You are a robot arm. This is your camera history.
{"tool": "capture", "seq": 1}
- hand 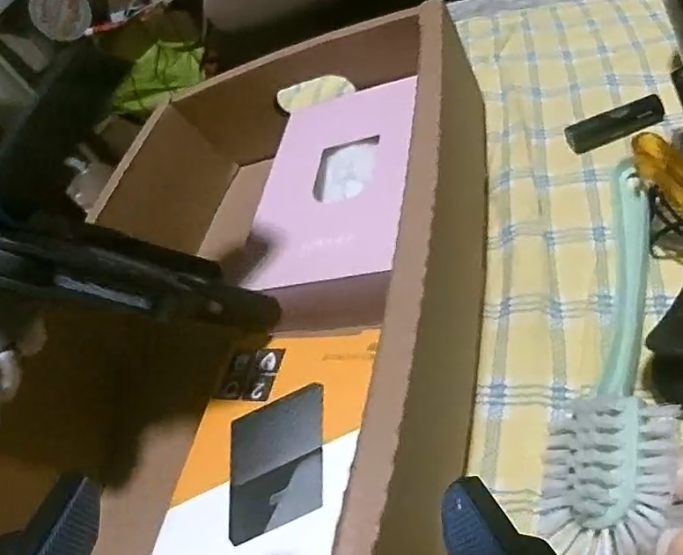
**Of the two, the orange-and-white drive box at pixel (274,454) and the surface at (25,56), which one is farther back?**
surface at (25,56)

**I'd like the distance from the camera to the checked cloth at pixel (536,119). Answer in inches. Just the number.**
13.6

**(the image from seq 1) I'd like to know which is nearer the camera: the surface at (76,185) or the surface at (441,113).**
surface at (441,113)

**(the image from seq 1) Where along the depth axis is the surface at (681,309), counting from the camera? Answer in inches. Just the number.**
8.2

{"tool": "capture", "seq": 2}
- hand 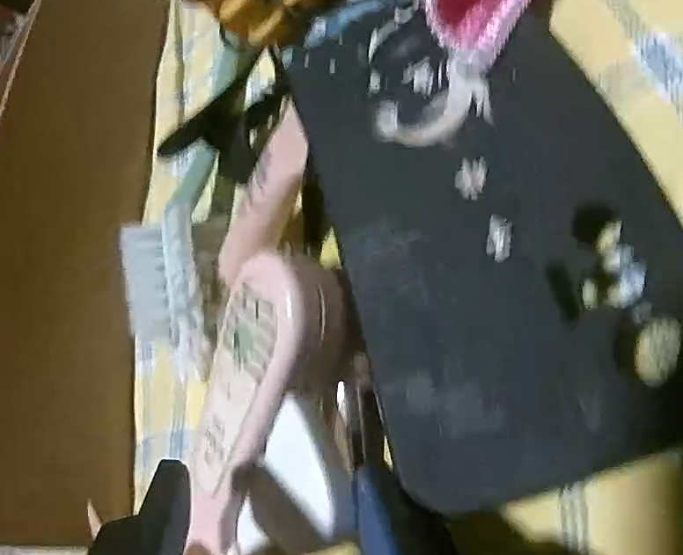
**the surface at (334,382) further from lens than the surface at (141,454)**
no

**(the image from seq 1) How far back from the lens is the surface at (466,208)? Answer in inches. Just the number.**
9.9

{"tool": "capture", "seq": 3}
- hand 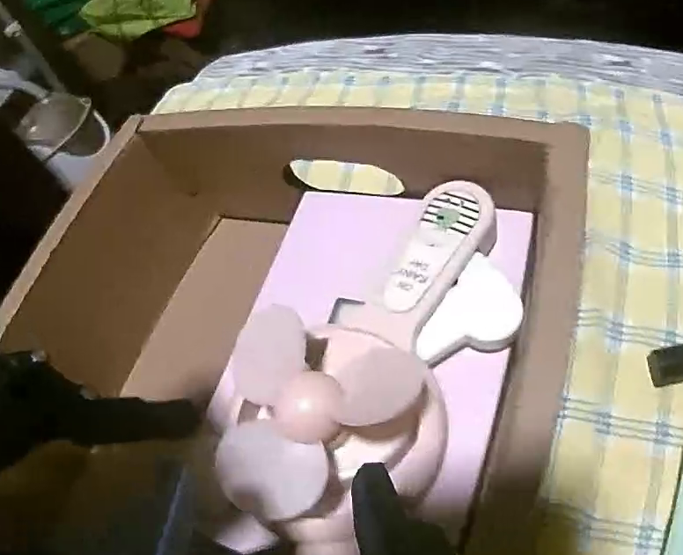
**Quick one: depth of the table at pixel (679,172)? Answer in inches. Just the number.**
10.9

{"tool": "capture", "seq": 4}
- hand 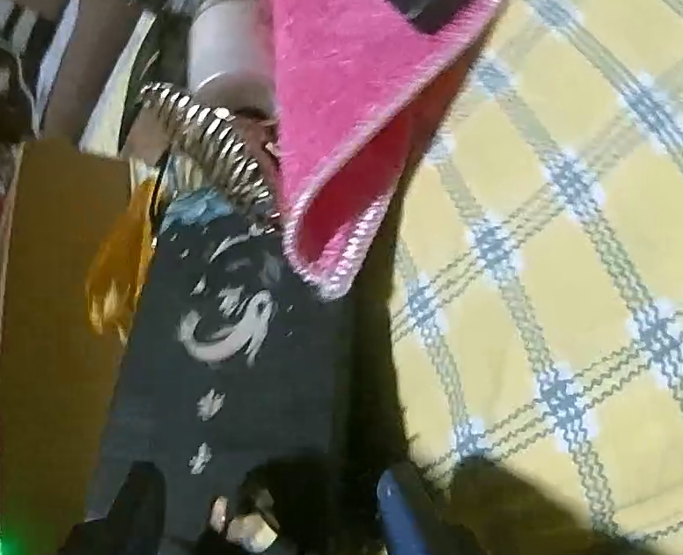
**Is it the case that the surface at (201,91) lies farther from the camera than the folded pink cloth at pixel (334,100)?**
yes

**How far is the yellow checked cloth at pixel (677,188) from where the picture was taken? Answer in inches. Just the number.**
4.2

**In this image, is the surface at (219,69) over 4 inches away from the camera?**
yes

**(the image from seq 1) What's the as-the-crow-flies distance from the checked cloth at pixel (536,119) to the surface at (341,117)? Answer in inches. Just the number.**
5.3

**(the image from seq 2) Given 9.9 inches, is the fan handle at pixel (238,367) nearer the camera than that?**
yes

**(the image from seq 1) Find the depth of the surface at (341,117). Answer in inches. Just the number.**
14.1

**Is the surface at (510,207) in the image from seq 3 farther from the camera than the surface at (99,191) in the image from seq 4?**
no

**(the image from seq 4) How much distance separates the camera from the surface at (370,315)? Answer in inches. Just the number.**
7.0

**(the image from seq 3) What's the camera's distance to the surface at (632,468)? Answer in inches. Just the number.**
7.9

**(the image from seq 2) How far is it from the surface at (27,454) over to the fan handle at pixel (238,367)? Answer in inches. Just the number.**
5.0

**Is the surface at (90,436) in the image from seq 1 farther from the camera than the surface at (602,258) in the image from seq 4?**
yes

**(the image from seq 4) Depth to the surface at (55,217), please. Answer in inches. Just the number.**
13.3

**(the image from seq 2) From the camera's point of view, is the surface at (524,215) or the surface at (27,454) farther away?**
surface at (27,454)

